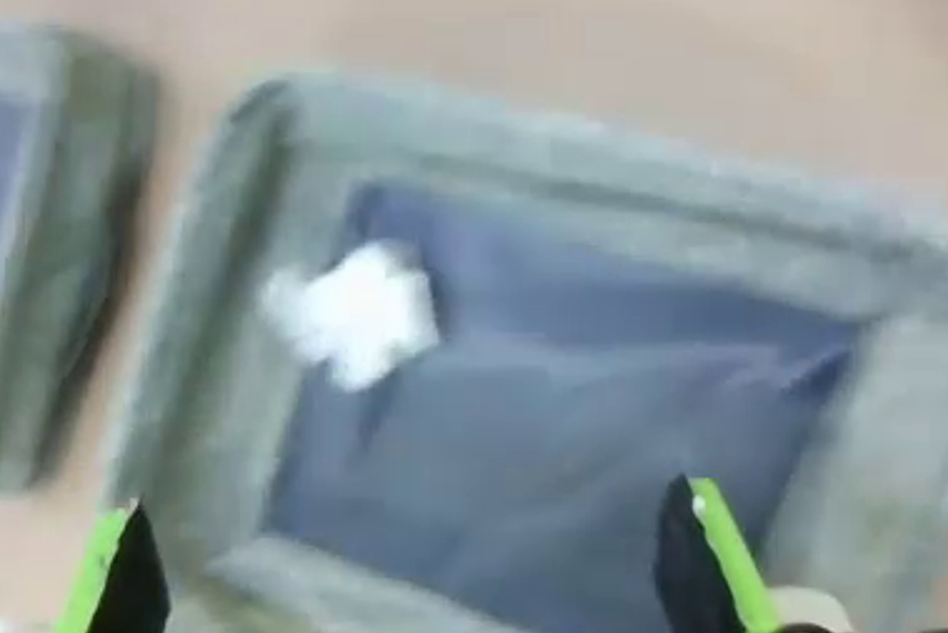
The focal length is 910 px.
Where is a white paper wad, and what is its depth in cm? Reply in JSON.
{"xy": [358, 313], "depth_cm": 34.3}
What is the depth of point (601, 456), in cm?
34.0
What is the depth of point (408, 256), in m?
0.365
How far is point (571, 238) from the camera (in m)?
0.341
